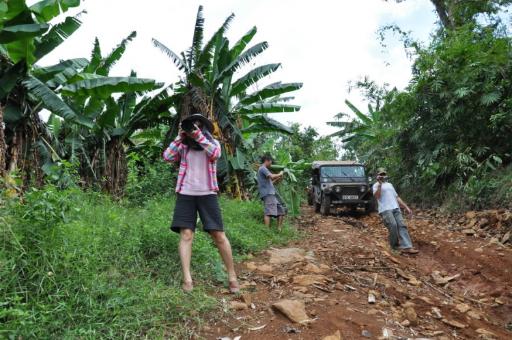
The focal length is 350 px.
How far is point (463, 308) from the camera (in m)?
3.85
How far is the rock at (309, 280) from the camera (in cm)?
403.5
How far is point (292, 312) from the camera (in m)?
3.05
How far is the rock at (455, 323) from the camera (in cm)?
341.2
